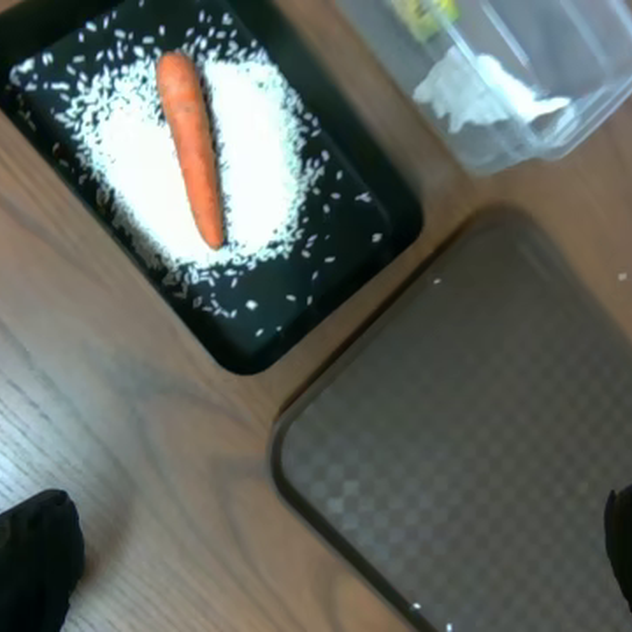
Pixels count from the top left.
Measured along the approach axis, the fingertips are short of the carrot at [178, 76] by 13.4 inches.
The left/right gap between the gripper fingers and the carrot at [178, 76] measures 4.3 inches to the left.
